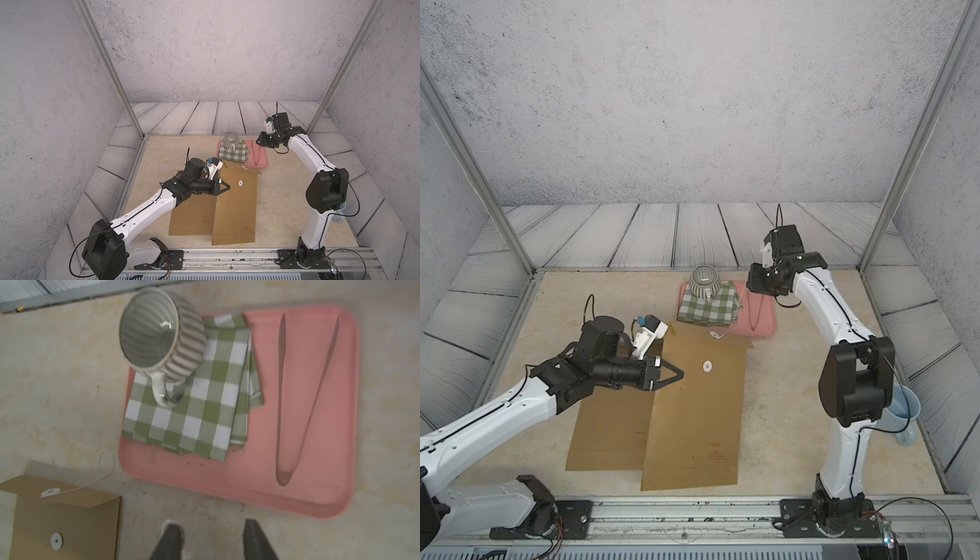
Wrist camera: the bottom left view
Say whether the arm needs to shift left or right to align with the pink tray at (244, 489). Tell me briefly. Looks like right.
How far into the scene is the pink tray at (244, 489), counting from the camera? Answer in a sentence. It's about 276 mm away.
